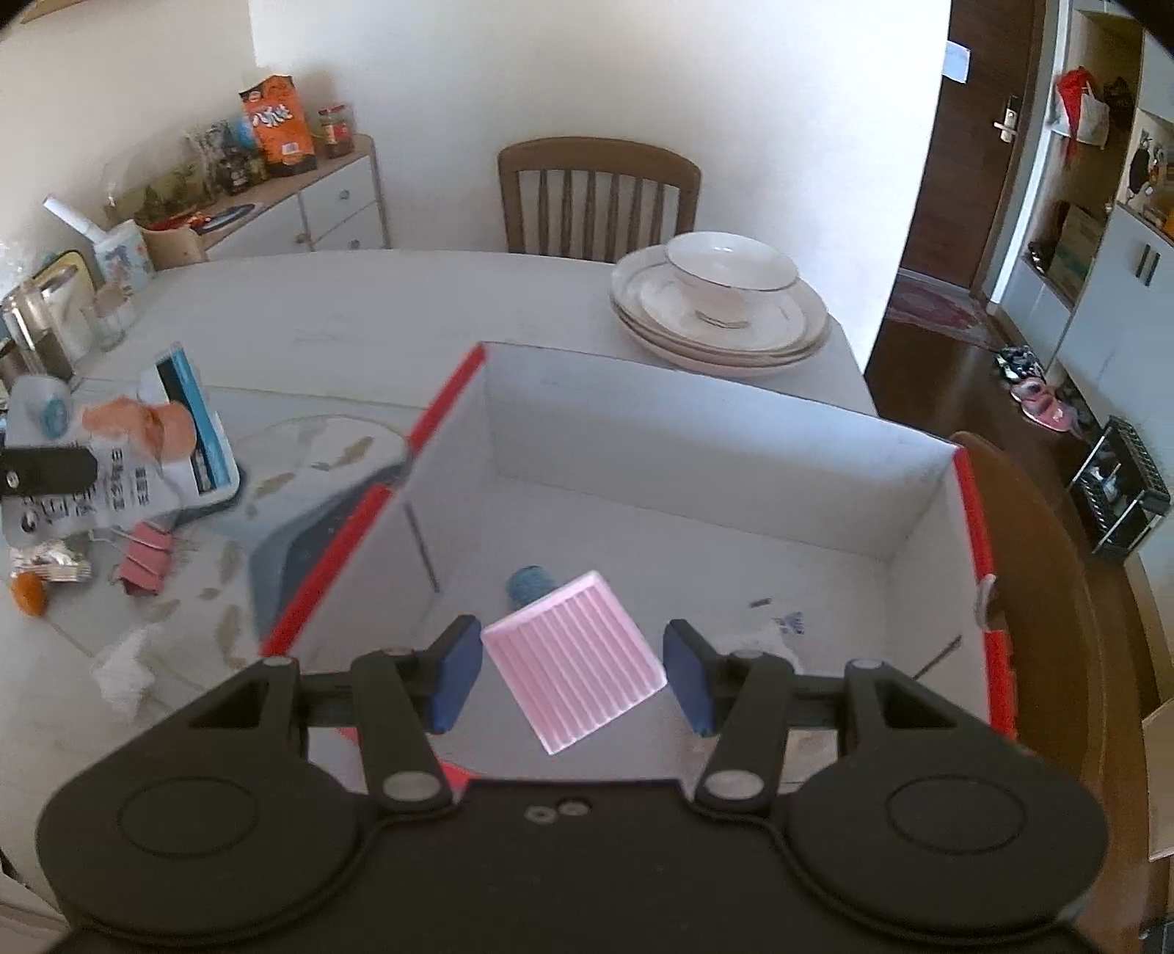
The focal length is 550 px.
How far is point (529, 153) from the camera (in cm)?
101.5
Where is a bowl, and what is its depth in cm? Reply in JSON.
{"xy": [720, 309], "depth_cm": 42.4}
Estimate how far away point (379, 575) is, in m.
0.24
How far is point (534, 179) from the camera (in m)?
1.08
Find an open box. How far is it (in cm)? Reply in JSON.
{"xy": [734, 456], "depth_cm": 30.3}
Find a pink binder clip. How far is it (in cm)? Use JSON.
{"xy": [147, 561], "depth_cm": 30.9}
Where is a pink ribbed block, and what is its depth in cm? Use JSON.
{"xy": [577, 660], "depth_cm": 15.2}
